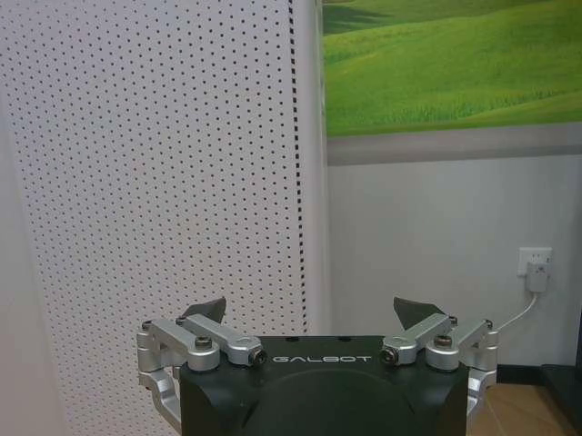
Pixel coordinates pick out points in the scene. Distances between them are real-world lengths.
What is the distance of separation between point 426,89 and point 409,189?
27.9 centimetres

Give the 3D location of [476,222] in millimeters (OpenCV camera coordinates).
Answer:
(528, -3, 1027)

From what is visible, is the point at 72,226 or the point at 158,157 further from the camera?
the point at 72,226

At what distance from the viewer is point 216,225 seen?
0.590 meters

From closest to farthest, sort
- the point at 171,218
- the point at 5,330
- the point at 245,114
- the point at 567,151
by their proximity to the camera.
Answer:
the point at 245,114 < the point at 171,218 < the point at 5,330 < the point at 567,151

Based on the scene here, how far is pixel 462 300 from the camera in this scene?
42.37 inches

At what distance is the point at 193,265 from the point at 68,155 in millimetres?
288

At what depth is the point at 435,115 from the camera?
0.990 m

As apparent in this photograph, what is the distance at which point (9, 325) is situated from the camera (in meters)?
0.764

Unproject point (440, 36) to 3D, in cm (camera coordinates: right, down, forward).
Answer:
(39.6, -50.2, 94.9)

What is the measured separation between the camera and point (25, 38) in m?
0.585

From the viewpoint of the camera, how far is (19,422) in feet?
2.662

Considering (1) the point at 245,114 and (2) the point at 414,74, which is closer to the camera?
(1) the point at 245,114

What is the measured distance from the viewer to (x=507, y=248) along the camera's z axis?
1024mm

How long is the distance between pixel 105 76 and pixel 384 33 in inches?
29.14

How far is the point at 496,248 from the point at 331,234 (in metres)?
0.477

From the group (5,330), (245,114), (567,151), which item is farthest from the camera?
(567,151)

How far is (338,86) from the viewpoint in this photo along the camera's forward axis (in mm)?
1022

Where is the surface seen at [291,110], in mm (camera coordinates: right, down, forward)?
(-2, -171, 537)

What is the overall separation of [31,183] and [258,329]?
0.483 meters

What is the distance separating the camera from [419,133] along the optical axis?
1.007 m

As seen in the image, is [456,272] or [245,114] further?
[456,272]

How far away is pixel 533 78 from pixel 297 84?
29.78 inches
